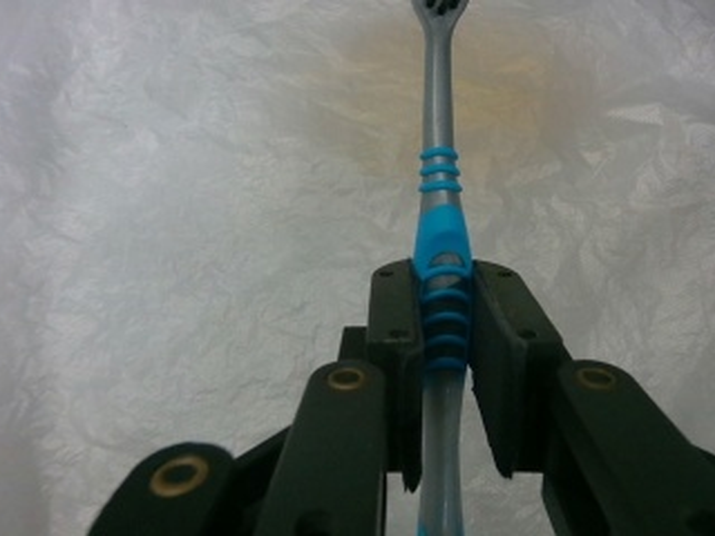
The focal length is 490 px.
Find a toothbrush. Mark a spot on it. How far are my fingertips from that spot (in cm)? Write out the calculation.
Where the fingertips would meet: pixel (446, 296), depth ≈ 11.2 cm
Toothbrush: pixel (443, 251), depth ≈ 10.6 cm
Ahead = object depth - fingertip depth = 10.6 - 11.2 = -0.6 cm
Right of the fingertips ≈ -0.1 cm
Down from the fingertips ≈ -1.0 cm
Total distance = √(ahead² + right² + down²) = √((-0.6)² + (-0.1)² + (-1.0)²) = 1.2 cm
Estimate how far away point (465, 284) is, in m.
0.10
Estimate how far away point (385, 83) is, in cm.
19.8
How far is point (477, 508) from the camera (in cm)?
14.8
